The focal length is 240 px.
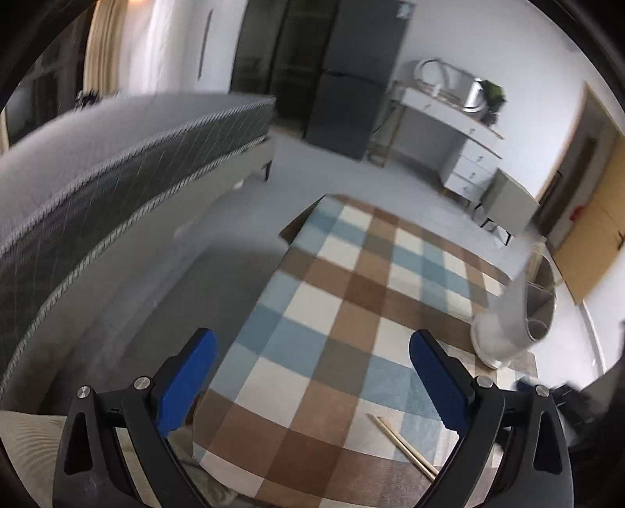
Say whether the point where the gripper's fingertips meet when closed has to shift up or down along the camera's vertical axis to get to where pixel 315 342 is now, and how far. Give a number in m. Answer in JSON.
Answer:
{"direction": "down", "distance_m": 0.055}

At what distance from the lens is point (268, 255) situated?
2.739 feet

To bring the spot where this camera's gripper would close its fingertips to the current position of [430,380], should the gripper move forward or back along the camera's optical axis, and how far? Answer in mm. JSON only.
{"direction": "back", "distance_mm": 46}

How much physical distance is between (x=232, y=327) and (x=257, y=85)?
1910 millimetres

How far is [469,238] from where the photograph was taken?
1360 mm

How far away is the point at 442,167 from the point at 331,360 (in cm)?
218.1

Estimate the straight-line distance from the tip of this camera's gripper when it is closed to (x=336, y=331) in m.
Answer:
0.17

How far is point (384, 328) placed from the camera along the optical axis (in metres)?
0.32

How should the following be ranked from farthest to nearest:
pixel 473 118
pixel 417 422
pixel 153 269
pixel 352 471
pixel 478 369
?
pixel 473 118 > pixel 153 269 > pixel 478 369 > pixel 417 422 > pixel 352 471

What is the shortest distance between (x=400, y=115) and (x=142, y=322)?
84.12 inches

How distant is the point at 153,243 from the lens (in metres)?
0.56

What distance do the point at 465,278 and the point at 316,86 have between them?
5.581 ft

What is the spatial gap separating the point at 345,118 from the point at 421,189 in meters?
0.79

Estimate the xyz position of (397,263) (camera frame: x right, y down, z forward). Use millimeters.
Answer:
(154, -6, 415)

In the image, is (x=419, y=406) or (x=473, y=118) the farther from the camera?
(x=473, y=118)

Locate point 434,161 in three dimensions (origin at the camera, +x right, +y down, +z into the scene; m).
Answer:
(1.169, -0.997, 1.918)

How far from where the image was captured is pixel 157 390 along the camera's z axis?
2.40 inches

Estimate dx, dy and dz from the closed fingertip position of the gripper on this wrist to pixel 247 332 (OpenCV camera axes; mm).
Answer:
(-74, 41, 136)

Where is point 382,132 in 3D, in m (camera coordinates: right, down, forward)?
(0.627, -1.192, 1.844)

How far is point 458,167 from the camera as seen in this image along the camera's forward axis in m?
1.47

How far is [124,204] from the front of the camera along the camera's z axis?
419 mm

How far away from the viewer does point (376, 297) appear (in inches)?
13.70

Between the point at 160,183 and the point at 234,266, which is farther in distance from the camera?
the point at 234,266

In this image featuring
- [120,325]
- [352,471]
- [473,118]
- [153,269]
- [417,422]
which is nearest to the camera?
[352,471]

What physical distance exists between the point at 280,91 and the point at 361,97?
66.4cm

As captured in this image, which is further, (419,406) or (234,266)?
(234,266)

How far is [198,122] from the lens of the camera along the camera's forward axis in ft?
1.77
